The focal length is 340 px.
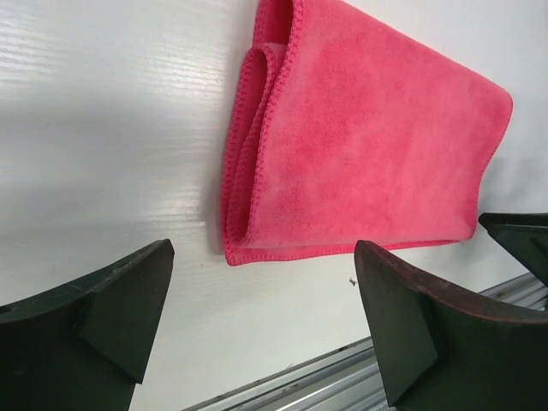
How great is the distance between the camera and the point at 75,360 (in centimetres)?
7.9

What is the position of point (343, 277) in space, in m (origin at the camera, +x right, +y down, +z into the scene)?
(0.060, 0.060, 0.297)

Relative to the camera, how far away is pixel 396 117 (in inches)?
9.73

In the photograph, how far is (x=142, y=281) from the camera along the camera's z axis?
11.8 centimetres

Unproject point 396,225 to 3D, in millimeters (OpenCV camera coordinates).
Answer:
(102, 13, 283)

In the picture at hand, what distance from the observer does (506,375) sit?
2.25 inches

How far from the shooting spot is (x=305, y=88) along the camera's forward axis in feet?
0.626

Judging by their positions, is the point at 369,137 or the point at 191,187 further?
the point at 369,137

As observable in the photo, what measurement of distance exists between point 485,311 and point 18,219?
18.4cm

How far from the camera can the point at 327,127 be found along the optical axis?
0.692 ft

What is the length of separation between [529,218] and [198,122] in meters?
0.355

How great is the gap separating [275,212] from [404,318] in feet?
0.387

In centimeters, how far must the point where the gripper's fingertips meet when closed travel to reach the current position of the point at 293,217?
6.7

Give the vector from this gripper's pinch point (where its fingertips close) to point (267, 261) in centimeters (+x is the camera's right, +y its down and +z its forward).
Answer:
(-0.1, 2.1, 9.4)

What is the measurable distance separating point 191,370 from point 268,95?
18.8 centimetres

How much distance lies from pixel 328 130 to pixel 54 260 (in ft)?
0.554

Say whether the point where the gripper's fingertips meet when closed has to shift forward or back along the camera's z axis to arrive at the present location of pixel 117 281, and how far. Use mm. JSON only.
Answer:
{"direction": "back", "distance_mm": 50}

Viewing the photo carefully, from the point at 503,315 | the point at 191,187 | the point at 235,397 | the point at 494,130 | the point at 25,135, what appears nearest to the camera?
the point at 503,315

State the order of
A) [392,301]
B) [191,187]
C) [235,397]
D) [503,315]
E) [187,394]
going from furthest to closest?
[235,397] > [187,394] > [191,187] > [392,301] > [503,315]

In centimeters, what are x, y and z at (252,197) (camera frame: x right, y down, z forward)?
(-1.4, -0.8, 19.4)

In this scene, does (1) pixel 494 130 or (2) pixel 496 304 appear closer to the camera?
(2) pixel 496 304

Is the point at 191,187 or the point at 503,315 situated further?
the point at 191,187

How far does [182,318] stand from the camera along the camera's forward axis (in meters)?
0.216

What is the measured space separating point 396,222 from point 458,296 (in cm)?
20.7

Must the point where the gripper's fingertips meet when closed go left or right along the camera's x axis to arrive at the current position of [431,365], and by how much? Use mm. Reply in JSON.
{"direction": "right", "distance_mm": 43}

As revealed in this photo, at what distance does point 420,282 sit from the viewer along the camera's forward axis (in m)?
0.093

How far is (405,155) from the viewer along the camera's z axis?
267mm
